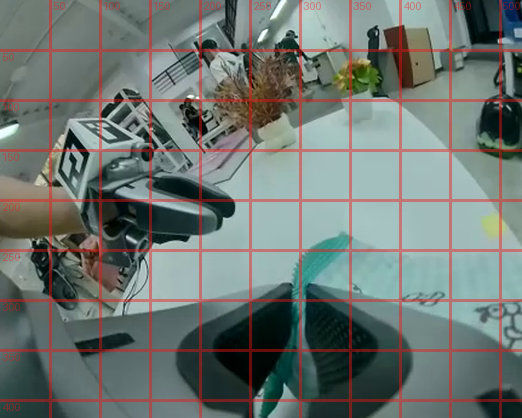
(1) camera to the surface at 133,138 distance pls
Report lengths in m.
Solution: The surface at 133,138 has a depth from the camera of 0.199 meters.
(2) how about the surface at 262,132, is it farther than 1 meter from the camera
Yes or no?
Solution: no
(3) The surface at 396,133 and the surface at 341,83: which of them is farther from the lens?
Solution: Comparing the surface at 396,133 with the surface at 341,83, the object at greater depth is the surface at 341,83.
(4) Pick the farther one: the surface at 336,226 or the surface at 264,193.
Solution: Given the surface at 336,226 and the surface at 264,193, the farther one from the lens is the surface at 264,193.
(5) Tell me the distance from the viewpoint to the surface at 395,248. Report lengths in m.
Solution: From the viewpoint of this photo, the surface at 395,248 is 0.142 meters away.
